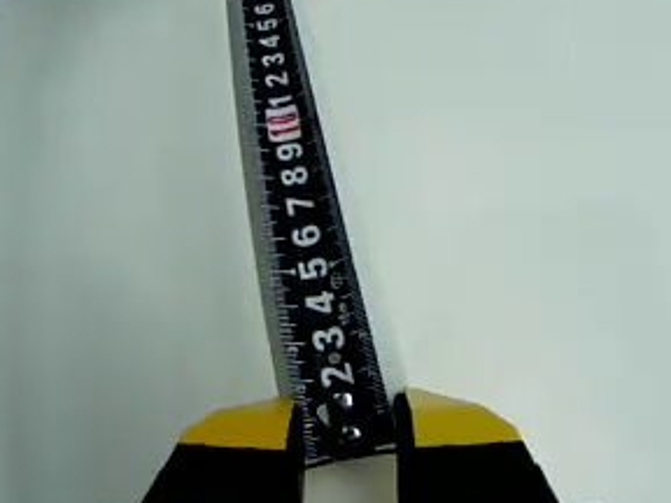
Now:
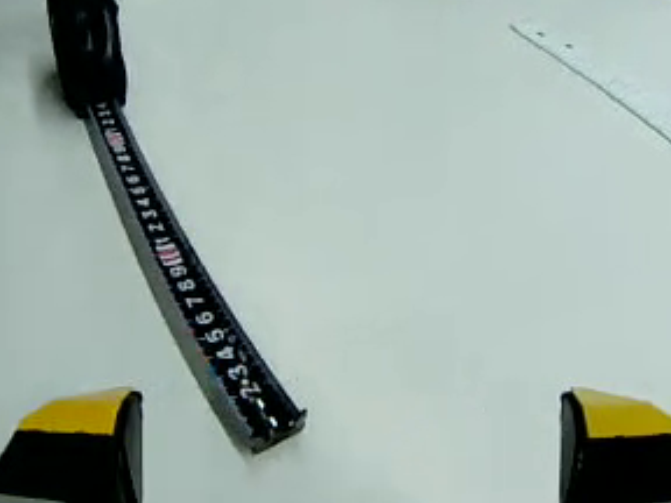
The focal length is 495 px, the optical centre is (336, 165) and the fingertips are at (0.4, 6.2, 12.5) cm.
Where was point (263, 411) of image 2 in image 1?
[345, 416]
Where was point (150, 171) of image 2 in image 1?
[289, 2]
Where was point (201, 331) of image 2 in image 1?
[294, 259]
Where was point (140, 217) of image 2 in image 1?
[257, 64]
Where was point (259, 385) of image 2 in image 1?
[353, 370]
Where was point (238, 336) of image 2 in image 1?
[347, 279]
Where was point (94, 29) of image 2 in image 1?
out of view
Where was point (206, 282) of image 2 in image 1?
[323, 175]
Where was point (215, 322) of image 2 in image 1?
[320, 246]
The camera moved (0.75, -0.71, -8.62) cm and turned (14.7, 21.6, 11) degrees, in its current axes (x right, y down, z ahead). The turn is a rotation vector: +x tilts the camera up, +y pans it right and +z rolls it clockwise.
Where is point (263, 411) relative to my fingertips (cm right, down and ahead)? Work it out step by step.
Match in image 1: (345, 416)
Lens distortion: noticeable, but triangulation still works here
Corrected for the turn = (345, 416) rotated by (-14.7, -21.6, -11) degrees = (210, 637)
Parallax in y = 637 − 411 = 226 px
Pixels from centre = 637 − 165 = 472 px
Depth = (focal length × move down − pixels from centre × move ahead) ÷ parallax = (495 × (-0.71) − 472 × (-8.62)) ÷ 226 = (-351.45 − (-4068.64)) ÷ 226 = 3717.19 ÷ 226 = 16.4 cm
Right of the camera ≈ -2.7 cm
Down from the camera ≈ 9.0 cm
Offset = (right, down, depth) − fingertips = (-2.7, 9.0, 16.4) − (0.4, 6.2, 12.5) = (-3.1, 2.8, 3.9) cm
Between the fingers? no
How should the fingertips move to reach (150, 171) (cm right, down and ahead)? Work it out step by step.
Match in image 1: (289, 2)
Lens distortion: too large to triangulate
Depth ≈ 26.5 cm
Right of the camera ≈ -10.5 cm
Down from the camera ≈ 0.3 cm
Offset = (right, down, depth) − fingertips = (-10.5, 0.3, 26.5) − (0.4, 6.2, 12.5) = (-10.9, -5.9, 14.0) cm
Between the fingers? no
